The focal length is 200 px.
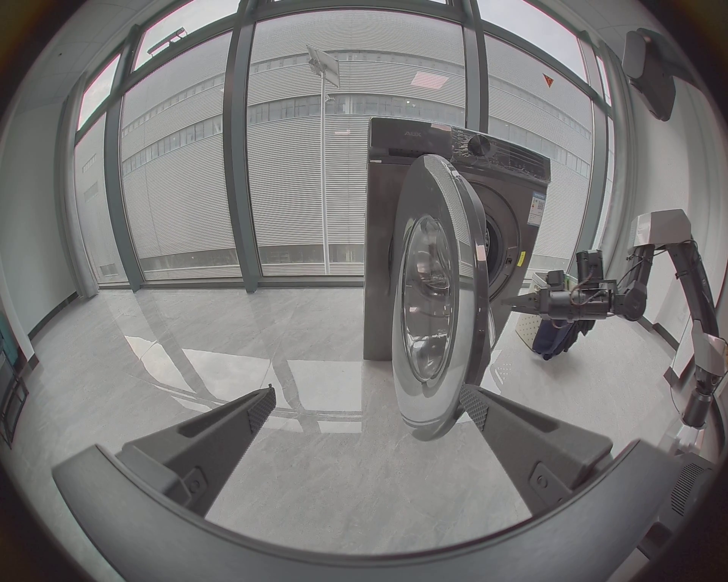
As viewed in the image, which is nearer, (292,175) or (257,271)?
(292,175)

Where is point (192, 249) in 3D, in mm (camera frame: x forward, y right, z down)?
(1255, -1376, -333)

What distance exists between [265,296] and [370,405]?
1.015 meters

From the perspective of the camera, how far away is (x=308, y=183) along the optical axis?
1.126 meters

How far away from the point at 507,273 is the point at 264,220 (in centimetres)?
140.7

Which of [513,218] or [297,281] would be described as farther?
[297,281]

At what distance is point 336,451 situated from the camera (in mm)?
481

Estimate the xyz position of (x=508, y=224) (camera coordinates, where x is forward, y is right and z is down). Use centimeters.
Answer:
(52.2, 45.9, -21.1)

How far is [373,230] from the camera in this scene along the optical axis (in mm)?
539

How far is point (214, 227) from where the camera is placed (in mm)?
1193

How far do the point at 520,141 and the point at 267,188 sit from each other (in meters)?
1.802

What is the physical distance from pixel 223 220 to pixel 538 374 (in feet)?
6.781

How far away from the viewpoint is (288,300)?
1.231 m

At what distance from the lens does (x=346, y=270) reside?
141.9 centimetres

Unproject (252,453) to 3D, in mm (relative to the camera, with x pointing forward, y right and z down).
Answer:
(439, -336, 493)

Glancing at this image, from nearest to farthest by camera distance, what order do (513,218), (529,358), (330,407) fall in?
(513,218), (330,407), (529,358)

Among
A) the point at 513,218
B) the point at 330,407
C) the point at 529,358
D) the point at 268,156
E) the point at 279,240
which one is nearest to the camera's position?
the point at 513,218

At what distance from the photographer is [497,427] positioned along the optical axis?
6.3cm

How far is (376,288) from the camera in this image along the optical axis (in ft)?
2.055

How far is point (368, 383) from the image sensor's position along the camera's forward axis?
70.9 cm

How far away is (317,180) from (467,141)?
3.139 ft

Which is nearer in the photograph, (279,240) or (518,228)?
(518,228)

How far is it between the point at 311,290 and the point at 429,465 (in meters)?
1.197
